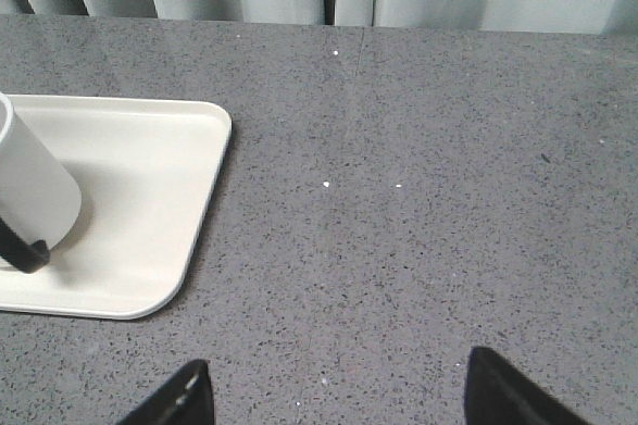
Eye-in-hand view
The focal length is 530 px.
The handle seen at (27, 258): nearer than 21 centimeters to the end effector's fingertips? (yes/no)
no
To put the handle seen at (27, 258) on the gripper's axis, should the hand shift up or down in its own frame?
down
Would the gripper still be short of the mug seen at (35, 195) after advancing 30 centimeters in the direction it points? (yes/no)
no
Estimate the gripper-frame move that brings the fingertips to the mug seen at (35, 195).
8.0 inches left / 0.9 inches down / 9.8 inches forward
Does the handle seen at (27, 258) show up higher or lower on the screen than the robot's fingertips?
higher
